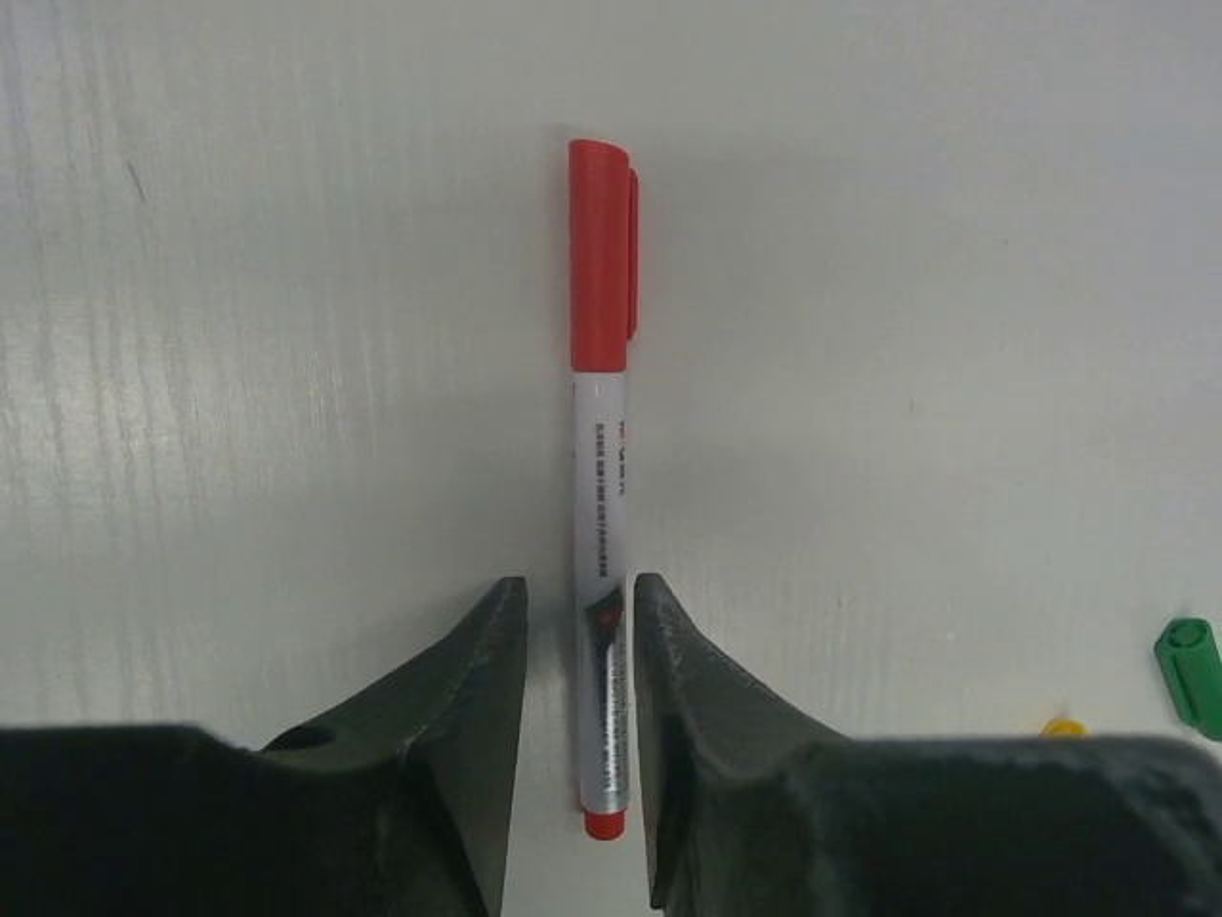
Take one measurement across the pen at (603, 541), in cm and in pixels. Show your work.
Actual size ≈ 14.1 cm
Endpoints: (603, 144), (603, 839)
Apparent size = 839 − 144 = 695 px
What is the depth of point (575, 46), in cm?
13.7
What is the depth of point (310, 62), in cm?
12.4
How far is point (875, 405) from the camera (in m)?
0.17
